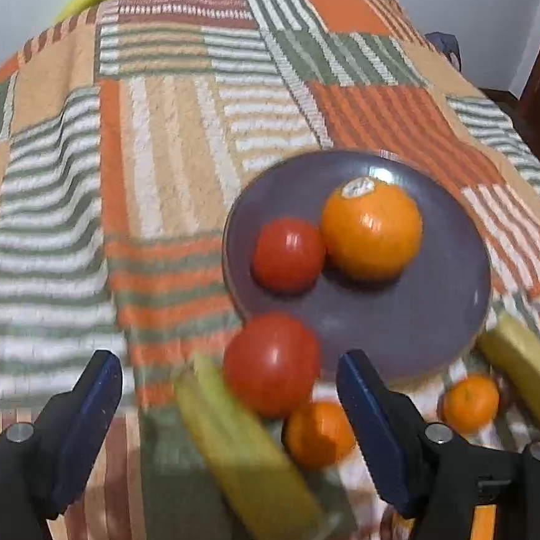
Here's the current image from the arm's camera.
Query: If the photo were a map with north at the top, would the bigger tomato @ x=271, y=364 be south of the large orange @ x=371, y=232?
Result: yes
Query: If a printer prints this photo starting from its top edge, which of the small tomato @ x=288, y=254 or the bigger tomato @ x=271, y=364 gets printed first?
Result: the small tomato
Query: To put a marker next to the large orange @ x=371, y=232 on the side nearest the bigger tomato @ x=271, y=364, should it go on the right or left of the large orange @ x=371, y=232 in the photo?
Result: left
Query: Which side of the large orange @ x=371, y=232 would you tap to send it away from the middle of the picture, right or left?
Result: left
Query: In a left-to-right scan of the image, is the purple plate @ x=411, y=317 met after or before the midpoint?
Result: after
